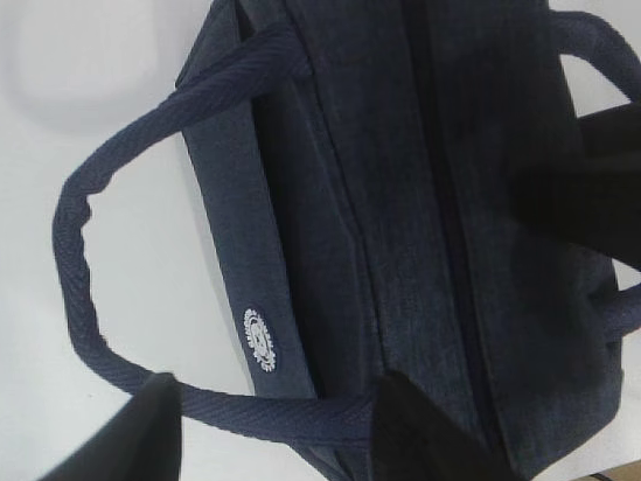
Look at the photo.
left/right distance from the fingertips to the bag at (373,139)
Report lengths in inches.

Something like 1.0 inches to the right.

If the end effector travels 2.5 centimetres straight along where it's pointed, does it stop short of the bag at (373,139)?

Yep

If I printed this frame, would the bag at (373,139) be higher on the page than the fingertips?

Yep.

